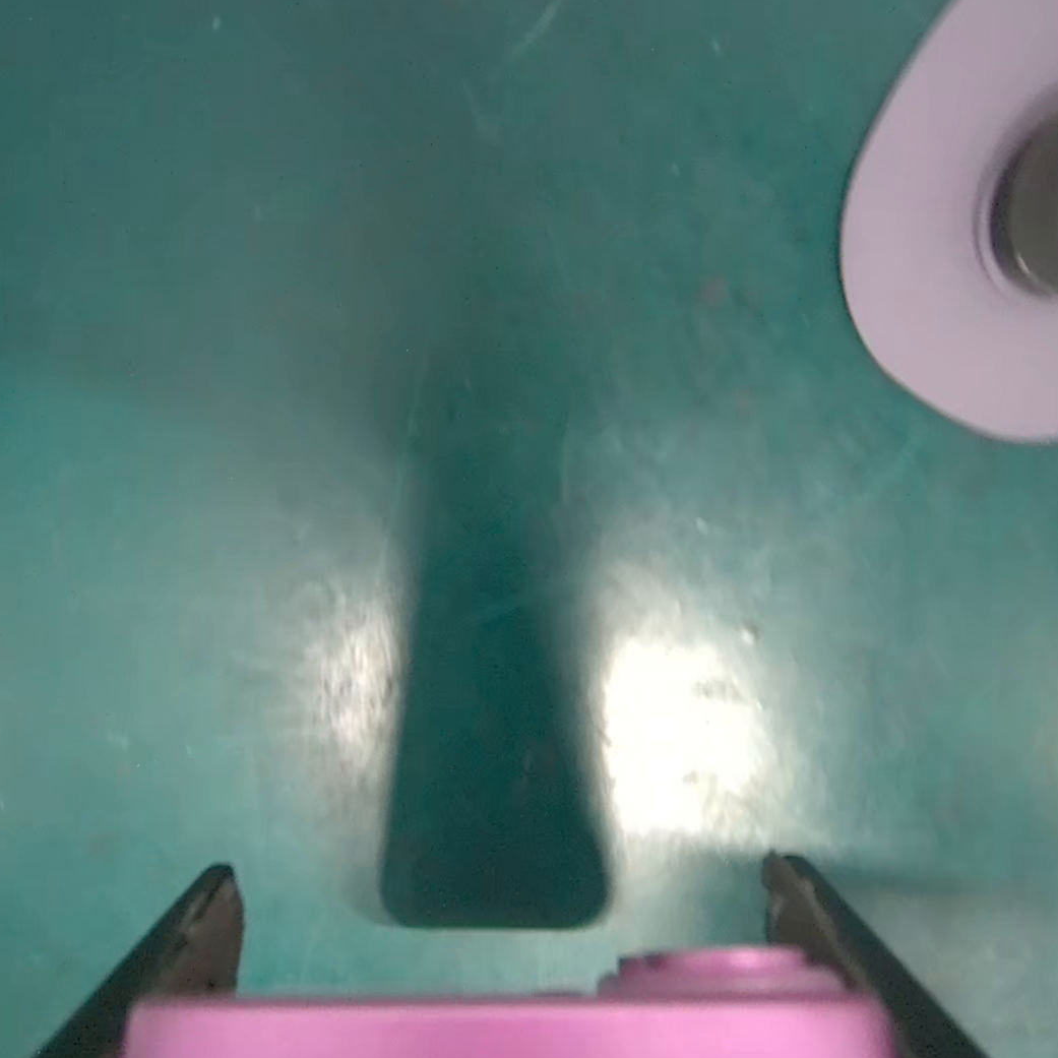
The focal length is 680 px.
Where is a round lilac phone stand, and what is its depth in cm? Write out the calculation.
Pixel: (710, 1001)
Edges: (122, 1049), (891, 1026)
Span in pixels = sqrt((891 - 122)**2 + (1049 - 1026)**2) = 769 px
Physical span ~ 6.7 cm
Depth = focal length * physical span / span in pixels = 680 * 6.7 / 769 = 5.9 cm
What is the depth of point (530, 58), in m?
0.126
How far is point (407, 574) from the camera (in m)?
0.157
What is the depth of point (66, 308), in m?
0.141
